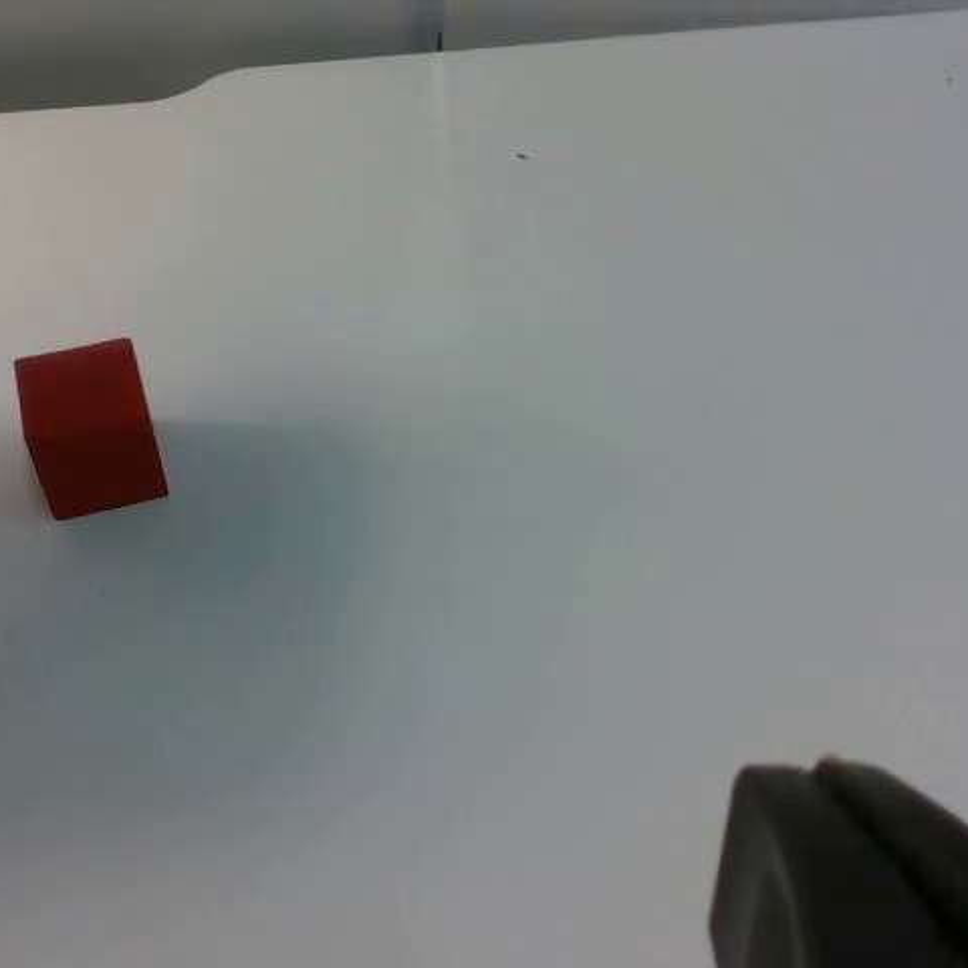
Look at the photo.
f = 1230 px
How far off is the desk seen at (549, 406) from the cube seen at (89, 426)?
20.0 cm
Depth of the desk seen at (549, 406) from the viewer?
54.2 cm
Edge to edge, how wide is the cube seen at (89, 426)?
4.8 cm
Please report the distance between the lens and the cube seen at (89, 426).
48.0 cm
